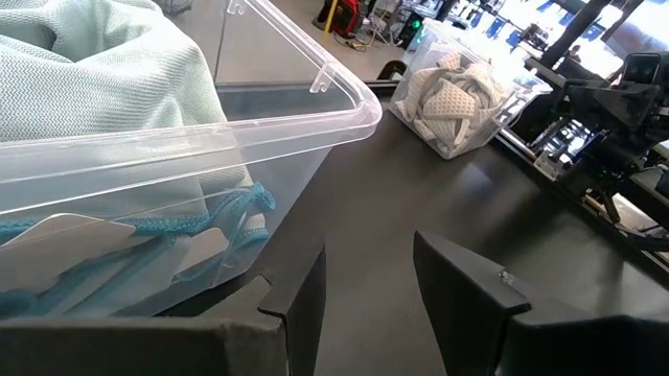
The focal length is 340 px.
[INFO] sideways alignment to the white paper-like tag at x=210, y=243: 75 millimetres to the left
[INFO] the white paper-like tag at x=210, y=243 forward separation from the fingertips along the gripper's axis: 56 millimetres
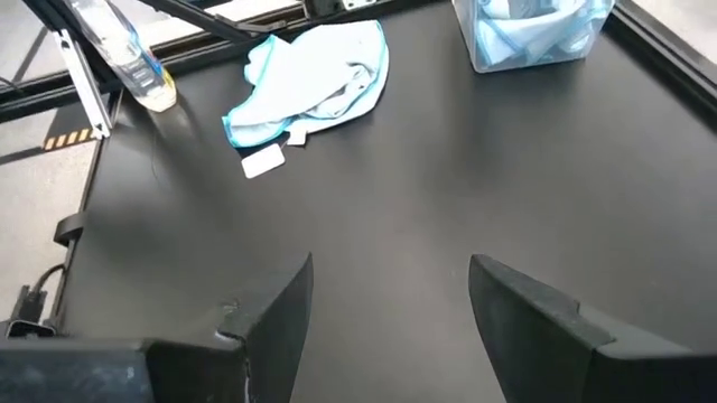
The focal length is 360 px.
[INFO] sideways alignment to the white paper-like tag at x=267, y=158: 127 millimetres to the left
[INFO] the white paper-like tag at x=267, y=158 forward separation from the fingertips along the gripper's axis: 349 millimetres
